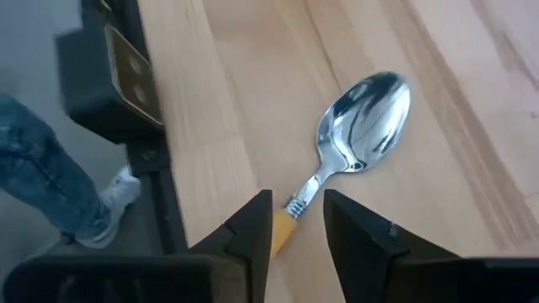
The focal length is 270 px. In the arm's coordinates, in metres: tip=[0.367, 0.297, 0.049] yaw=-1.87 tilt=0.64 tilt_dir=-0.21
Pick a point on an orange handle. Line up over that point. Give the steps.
Orange handle: pixel (285, 223)
Spot straight below the gripper: (297, 205)
Error right in the picture ≈ -0.007 m
Error up in the picture ≈ -0.011 m
Picture right, in the arm's axes = (cos(yaw), sin(yaw)) = (cos(-1.87), sin(-1.87)) = (-0.295, -0.956)
Picture up, in the arm's axes = (-sin(yaw), cos(yaw)) = (0.956, -0.295)
Move = error right * picture right + error up * picture up = -0.007 * (-0.295, -0.956) + (-0.011) * (0.956, -0.295) = (-0.008, 0.010) m
Goal = tip + move = (0.367, 0.297) + (-0.008, 0.010) = (0.359, 0.307) m
Distance to move = sqrt((-0.008)^2 + 0.010^2) = 0.013 m
Lined up before the move (within 0.02 m)? 0.013 < 0.02, so yes
